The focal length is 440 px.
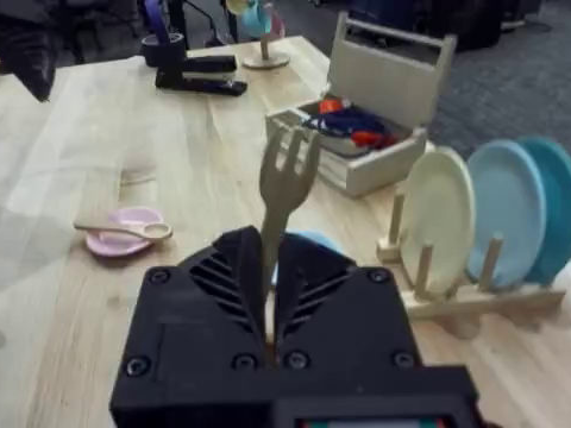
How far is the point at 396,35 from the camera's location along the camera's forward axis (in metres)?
0.51

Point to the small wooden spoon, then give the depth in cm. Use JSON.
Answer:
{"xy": [124, 230], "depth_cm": 43.4}

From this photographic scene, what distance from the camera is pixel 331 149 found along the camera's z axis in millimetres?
521

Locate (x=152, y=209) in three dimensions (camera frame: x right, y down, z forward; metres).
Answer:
(-0.146, -0.005, 0.470)

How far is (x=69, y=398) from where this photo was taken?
0.30 meters

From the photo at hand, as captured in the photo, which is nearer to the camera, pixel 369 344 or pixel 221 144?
pixel 369 344

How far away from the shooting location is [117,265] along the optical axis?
41.7 cm

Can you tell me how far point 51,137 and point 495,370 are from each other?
66.9 centimetres

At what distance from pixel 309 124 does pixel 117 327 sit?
32.9cm

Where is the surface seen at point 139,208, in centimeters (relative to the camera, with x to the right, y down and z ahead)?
(-16.1, -0.6, 47.3)

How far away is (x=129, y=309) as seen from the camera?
1.215ft

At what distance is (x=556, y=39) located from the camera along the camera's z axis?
3701 mm

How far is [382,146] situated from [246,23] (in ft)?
1.51

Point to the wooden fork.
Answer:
(283, 178)

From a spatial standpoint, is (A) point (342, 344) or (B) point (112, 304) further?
(B) point (112, 304)

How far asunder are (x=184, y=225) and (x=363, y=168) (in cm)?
20.2

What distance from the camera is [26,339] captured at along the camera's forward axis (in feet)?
1.14

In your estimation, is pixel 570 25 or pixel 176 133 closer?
pixel 176 133

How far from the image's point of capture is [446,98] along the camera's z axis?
2.85m
